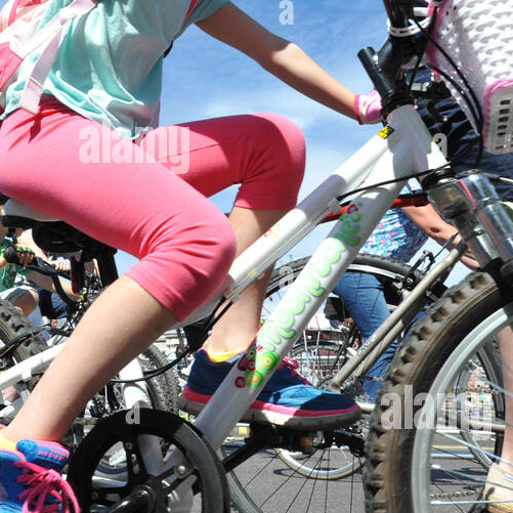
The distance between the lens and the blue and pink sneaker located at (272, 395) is 1.37m.
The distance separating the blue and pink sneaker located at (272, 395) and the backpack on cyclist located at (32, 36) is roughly 0.63m.
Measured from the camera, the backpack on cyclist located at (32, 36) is 1.31m away.
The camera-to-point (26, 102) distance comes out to 1.26m.
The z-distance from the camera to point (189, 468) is 1.19m.
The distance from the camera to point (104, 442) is 1.23m.
